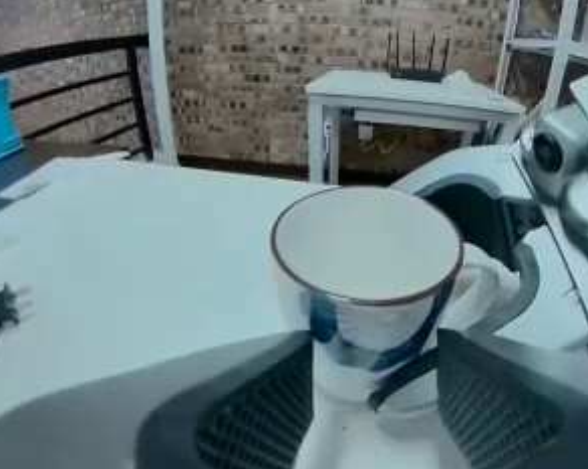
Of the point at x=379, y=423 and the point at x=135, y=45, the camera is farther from the point at x=135, y=45.
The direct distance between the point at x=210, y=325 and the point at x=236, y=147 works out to 2.10 metres.
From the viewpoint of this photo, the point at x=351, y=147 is 1.83 metres away.
